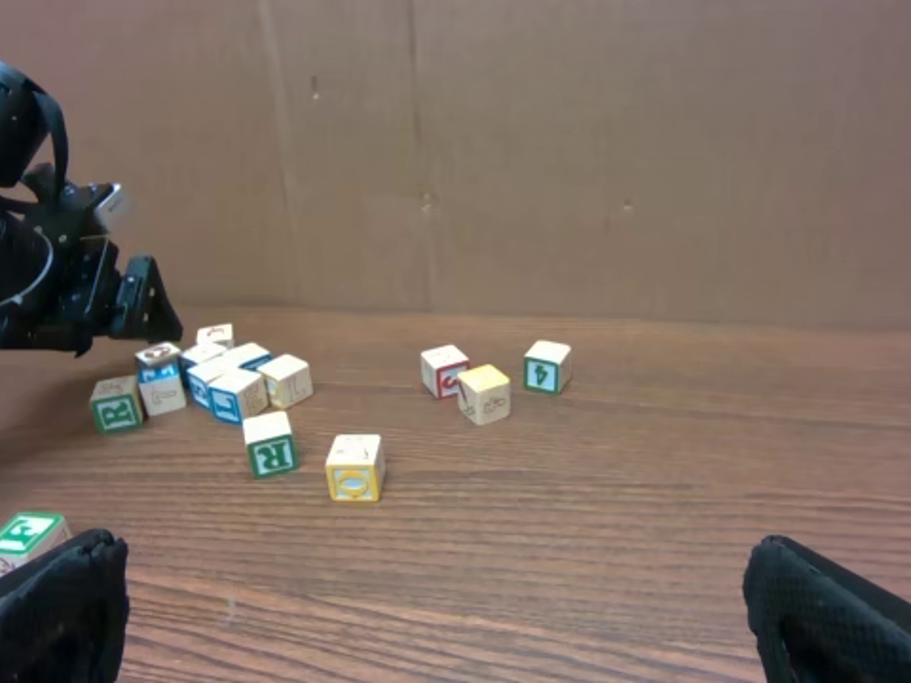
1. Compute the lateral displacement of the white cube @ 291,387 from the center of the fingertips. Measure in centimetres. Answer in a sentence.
Measured left/right from the fingertips, the white cube @ 291,387 sits 12.9 cm to the left.
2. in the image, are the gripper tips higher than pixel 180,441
No.
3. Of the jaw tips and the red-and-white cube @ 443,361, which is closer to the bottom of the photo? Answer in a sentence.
The jaw tips are closer to the bottom edge than the red-and-white cube @ 443,361.
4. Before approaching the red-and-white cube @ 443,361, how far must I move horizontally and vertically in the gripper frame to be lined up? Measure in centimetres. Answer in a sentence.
To line the gripper up with the red-and-white cube @ 443,361 in its own frame, it should move 0.9 cm to the left and 14.5 cm down.
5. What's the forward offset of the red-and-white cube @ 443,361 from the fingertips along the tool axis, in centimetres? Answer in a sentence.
Ignoring sideways offset, the red-and-white cube @ 443,361 is ahead of the fingertips along the tool axis by 35.9 cm.
